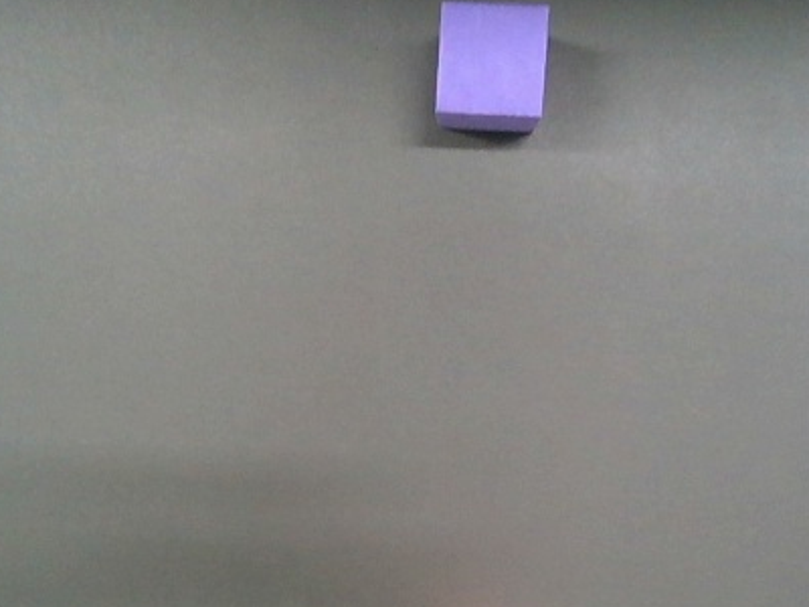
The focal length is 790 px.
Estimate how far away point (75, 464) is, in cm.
56.2
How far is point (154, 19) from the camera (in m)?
0.50
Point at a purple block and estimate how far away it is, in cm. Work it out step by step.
Location: (490, 41)
Edges: (439, 63), (544, 69)
Apparent span = √((544 − 439)² + (69 − 63)²) = 105 px
True span ≈ 5.9 cm
Depth = focal length × true span / apparent span = 790 × 5.9 / 105 = 44.4 cm
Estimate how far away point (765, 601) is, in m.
0.55
